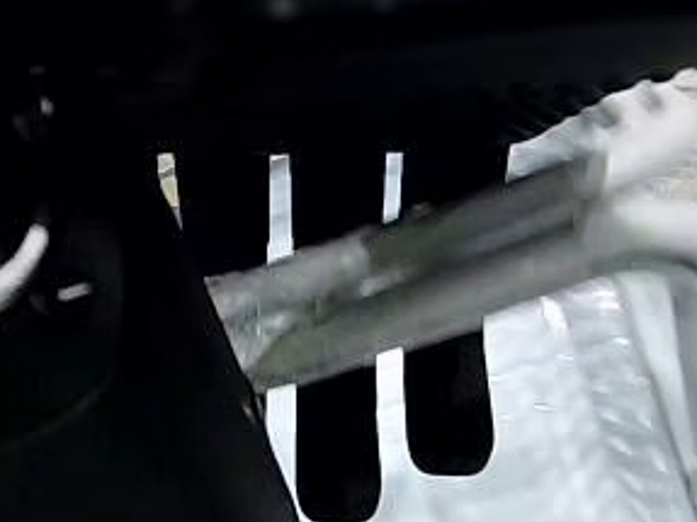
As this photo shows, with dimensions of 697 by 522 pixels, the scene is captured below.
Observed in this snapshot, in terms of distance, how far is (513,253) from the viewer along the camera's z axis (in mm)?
96

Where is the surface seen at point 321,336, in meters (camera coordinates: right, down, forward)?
(-0.004, 0.010, 0.097)

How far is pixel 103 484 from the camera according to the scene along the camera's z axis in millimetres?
59

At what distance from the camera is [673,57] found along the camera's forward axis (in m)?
0.066

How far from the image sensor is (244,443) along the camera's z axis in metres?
0.070

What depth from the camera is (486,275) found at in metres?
0.096

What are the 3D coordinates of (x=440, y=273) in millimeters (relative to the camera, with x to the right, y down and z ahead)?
(12, 2, 96)

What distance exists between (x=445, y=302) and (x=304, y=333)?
0.061 feet

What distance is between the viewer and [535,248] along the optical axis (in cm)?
9.6

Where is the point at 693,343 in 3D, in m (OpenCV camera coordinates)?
(0.047, 0.012, 0.105)

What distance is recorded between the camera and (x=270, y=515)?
2.96 inches

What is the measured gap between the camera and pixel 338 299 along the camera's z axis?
0.326 feet

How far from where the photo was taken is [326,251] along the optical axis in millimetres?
104

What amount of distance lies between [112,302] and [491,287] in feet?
0.177

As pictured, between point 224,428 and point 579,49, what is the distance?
0.044m

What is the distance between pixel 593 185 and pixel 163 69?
0.201 feet
